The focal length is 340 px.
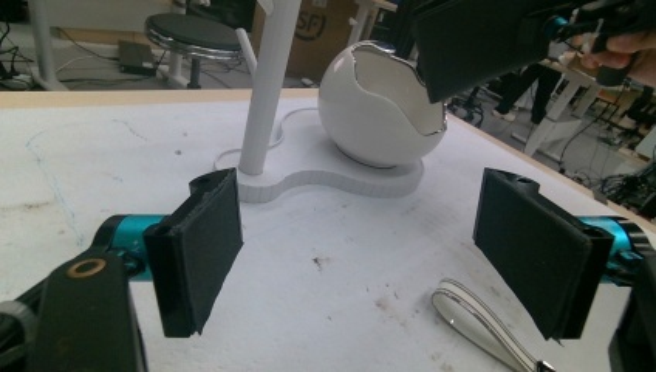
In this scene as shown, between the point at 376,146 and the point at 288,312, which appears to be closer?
the point at 288,312

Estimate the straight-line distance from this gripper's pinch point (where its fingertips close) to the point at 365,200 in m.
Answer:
0.203

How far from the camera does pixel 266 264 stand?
217 millimetres

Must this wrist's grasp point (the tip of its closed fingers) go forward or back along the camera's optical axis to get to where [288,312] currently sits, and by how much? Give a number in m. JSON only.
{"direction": "forward", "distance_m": 0.080}

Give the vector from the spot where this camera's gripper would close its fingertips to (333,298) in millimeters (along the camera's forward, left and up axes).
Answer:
(98, 6, -63)

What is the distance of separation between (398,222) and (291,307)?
0.141m

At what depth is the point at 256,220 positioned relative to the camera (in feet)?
0.814

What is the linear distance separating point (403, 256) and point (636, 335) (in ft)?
0.674

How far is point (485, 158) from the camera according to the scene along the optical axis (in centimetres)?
51.4

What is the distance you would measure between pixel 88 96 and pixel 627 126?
15.963ft

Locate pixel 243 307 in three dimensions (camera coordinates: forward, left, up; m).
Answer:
(0.187, 0.047, -0.068)

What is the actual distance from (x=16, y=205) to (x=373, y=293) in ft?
0.737

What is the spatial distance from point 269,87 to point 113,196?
12.9 cm

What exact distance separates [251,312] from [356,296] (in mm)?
69

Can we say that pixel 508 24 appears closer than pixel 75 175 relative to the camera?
No

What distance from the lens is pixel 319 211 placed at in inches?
11.04

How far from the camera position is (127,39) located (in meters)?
2.084

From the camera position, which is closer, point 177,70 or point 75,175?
point 75,175

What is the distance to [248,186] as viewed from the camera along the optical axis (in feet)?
0.845

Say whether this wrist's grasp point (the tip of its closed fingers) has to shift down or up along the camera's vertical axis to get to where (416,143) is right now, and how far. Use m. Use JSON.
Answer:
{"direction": "up", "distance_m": 0.046}

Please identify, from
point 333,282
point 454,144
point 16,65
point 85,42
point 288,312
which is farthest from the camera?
point 85,42

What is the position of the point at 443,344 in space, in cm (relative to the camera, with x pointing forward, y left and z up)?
(20.7, -7.1, -9.8)

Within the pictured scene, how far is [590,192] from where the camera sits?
1.838 feet

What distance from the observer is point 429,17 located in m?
0.268

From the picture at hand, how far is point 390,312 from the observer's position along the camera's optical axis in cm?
21.6

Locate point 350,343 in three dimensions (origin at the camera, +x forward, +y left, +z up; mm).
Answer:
(189, -13, -89)

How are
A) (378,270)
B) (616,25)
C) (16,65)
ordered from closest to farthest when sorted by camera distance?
(378,270)
(616,25)
(16,65)
